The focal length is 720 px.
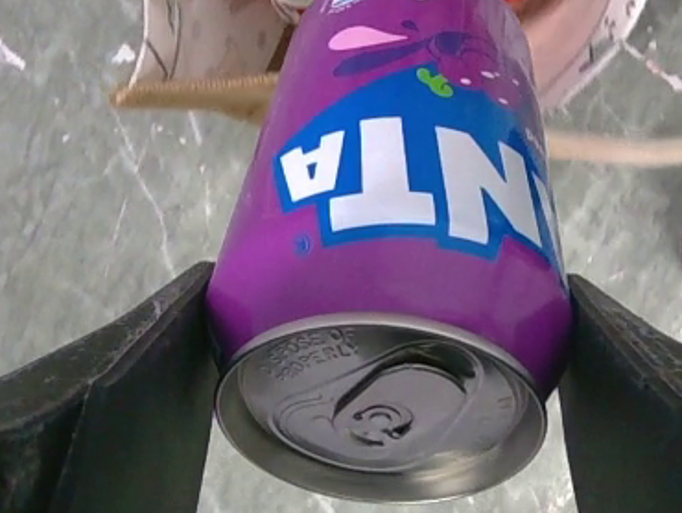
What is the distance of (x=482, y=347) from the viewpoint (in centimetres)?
10.8

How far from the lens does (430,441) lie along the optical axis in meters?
0.131

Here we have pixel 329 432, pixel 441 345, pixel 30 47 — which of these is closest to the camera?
pixel 441 345

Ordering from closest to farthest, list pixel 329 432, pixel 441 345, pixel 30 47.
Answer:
pixel 441 345
pixel 329 432
pixel 30 47

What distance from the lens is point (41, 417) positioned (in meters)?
0.081

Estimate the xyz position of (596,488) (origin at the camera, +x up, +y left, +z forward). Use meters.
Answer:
(-0.037, -0.041, 0.117)

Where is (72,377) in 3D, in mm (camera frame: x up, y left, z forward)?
(-15, 34, 96)

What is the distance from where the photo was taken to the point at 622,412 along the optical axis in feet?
0.337

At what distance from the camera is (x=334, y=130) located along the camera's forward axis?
0.129 m

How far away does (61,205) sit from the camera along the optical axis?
1.494 feet

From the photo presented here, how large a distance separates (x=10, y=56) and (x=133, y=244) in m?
0.137

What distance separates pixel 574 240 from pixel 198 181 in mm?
222

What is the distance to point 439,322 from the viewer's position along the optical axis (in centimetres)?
10.7

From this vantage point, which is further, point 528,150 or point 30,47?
point 30,47

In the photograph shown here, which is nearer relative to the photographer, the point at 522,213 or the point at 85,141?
the point at 522,213

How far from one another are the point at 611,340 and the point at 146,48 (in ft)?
0.722

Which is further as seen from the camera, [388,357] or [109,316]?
[109,316]

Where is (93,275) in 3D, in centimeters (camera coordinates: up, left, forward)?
(-1.1, 15.2, 45.9)

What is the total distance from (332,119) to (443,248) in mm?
36

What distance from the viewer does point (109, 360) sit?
0.102 meters

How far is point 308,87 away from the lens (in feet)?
0.472

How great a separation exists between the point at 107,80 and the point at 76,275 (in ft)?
0.399
